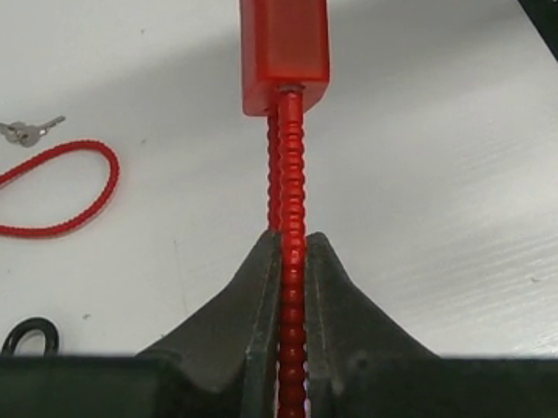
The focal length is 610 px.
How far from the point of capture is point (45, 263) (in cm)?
35.5

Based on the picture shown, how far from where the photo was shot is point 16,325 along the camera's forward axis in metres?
0.341

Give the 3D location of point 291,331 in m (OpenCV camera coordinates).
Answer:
(0.003, 0.024, 0.121)

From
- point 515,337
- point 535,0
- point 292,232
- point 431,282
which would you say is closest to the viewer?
point 292,232

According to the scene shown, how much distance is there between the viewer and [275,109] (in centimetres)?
13.8

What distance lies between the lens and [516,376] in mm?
34

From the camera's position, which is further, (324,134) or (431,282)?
(324,134)

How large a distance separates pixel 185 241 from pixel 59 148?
0.114m

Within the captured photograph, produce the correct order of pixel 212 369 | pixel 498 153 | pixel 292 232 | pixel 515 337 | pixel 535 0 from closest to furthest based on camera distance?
pixel 212 369, pixel 292 232, pixel 515 337, pixel 498 153, pixel 535 0

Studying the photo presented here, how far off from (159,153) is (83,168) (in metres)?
0.050

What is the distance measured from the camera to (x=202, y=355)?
79mm

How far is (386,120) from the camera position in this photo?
1.129 ft

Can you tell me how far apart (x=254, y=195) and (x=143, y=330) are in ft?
0.304

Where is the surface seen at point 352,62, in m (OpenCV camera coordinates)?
(0.045, -0.090, 0.368)

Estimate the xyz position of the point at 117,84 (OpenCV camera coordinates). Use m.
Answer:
(-0.108, -0.083, 0.405)

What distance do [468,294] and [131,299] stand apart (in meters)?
0.176

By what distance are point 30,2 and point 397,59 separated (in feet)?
0.963

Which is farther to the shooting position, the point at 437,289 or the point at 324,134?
the point at 324,134

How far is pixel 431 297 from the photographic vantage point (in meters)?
0.294

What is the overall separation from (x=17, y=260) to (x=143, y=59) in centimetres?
15.2

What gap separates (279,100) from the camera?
134mm

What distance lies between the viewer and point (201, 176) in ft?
1.168

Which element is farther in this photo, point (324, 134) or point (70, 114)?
point (70, 114)
